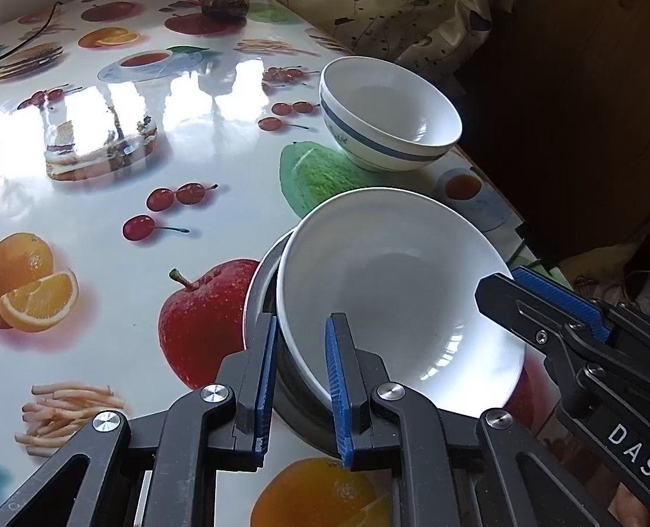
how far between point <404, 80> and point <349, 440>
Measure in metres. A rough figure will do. Roughly 0.28 metres.
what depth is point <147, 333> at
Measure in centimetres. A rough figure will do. I'd say 17 centimetres.
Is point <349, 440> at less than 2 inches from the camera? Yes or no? no
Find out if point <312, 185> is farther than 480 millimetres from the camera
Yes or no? no
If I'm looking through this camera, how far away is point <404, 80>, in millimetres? Approximately 266 millimetres.
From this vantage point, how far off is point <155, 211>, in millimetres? Roughly 204 millimetres from the viewpoint.
